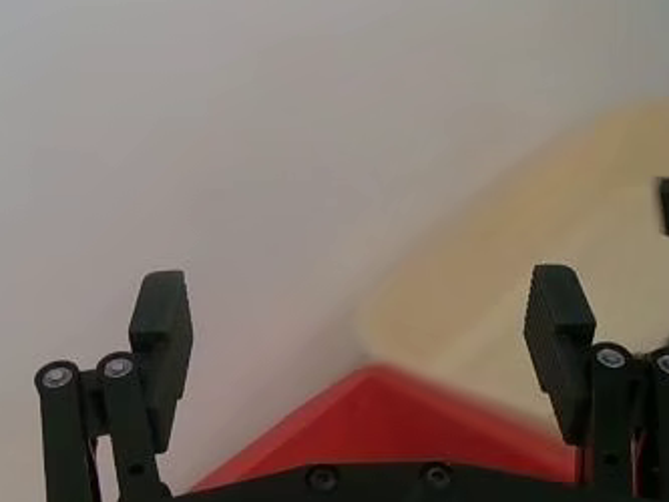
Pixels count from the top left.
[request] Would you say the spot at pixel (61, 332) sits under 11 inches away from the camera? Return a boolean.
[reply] False
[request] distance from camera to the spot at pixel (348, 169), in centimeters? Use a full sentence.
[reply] The camera sees the spot at pixel (348, 169) at a depth of 53.2 centimeters.
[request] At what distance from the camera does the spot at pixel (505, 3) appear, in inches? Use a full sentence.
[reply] From the viewpoint of this photo, the spot at pixel (505, 3) is 22.8 inches away.
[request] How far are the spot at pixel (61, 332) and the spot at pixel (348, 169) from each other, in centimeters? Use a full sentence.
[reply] Measured in 3D, the distance from the spot at pixel (61, 332) to the spot at pixel (348, 169) is 21.6 centimeters.
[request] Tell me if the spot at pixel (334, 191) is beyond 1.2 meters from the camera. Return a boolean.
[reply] False
